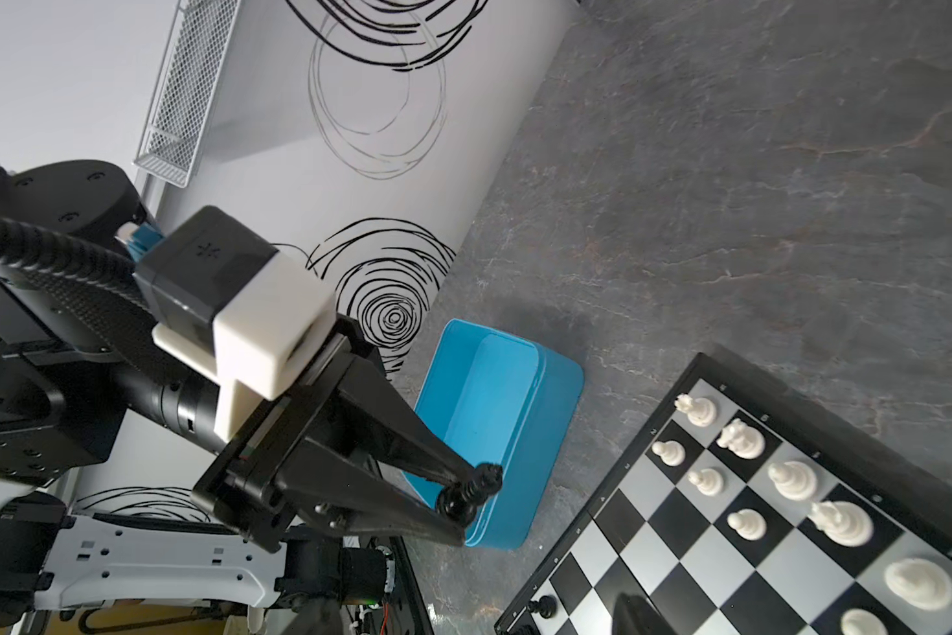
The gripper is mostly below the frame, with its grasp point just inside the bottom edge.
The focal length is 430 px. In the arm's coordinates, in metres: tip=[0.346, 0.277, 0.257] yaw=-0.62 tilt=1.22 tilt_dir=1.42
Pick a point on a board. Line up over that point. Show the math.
Board: at (757, 600)
Where the gripper would land: (819, 626)
Offset right in the picture ≈ -0.026 m
Offset up in the picture ≈ 0.012 m
Picture right, in the arm's axes = (cos(yaw), sin(yaw)) = (cos(-0.62), sin(-0.62)) = (0.814, -0.581)
Picture up, in the arm's axes = (-sin(yaw), cos(yaw)) = (0.581, 0.814)
Move = offset right × picture right + offset up × picture up = -0.026 × (0.814, -0.581) + 0.012 × (0.581, 0.814) = (-0.014, 0.025) m
Target = tip + move = (0.346, 0.277) + (-0.014, 0.025) = (0.332, 0.302) m
Length of the move = √((-0.014)² + 0.025²) = 0.029 m
Lined up to begin with (within 0.02 m)? 0.029 ≥ 0.02, so no
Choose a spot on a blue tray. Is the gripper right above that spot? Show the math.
Blue tray: at (498, 397)
Where the gripper would land: (819, 626)
Offset right in the picture ≈ -0.240 m
Offset up in the picture ≈ 0.219 m
Picture right, in the arm's axes = (cos(yaw), sin(yaw)) = (cos(-0.62), sin(-0.62)) = (0.814, -0.581)
Picture up, in the arm's axes = (-sin(yaw), cos(yaw)) = (0.581, 0.814)
Move = offset right × picture right + offset up × picture up = -0.240 × (0.814, -0.581) + 0.219 × (0.581, 0.814) = (-0.068, 0.318) m
Target = tip + move = (0.346, 0.277) + (-0.068, 0.318) = (0.278, 0.595) m
Length of the move = √((-0.068)² + 0.318²) = 0.325 m
Lined up (within 0.02 m)? 0.325 ≥ 0.02, so no
